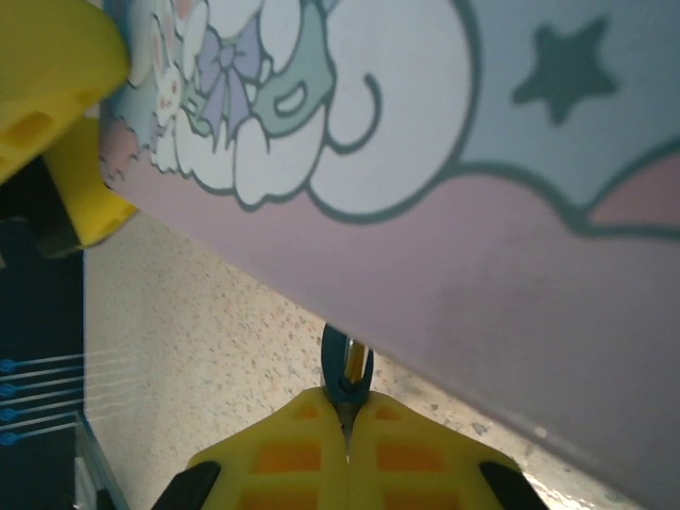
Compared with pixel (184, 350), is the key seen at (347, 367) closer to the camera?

Yes

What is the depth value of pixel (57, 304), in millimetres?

The camera is 633 millimetres from pixel (57, 304).

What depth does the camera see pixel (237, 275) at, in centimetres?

It's 21.8 centimetres away.

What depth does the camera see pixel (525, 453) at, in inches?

The camera is 4.0 inches from pixel (525, 453).

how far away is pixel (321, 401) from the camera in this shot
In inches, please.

3.3 inches, roughly.

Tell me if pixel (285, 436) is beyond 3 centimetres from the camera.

Yes

